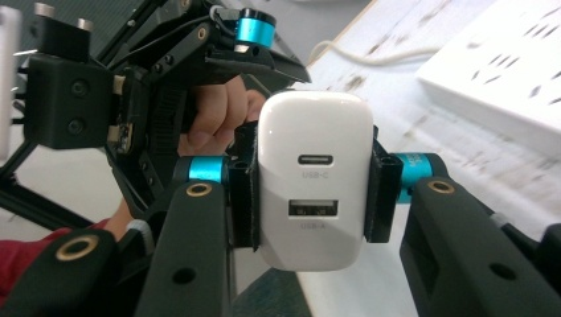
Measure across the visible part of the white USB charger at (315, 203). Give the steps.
Real size ~ 6.0 cm
Opposite edges: (315, 91), (315, 271)
Apparent size = 271 - 91 = 180 px
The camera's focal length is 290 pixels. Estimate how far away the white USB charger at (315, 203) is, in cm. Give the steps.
Depth = focal length * real size / apparent size = 290 * 6.0 / 180 = 9.7 cm
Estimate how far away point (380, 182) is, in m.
0.09
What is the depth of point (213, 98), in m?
0.18
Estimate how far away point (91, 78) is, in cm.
14.7
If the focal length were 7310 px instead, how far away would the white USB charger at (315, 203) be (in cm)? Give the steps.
Depth = focal length * real size / apparent size = 7310 * 6.0 / 180 = 243.7 cm
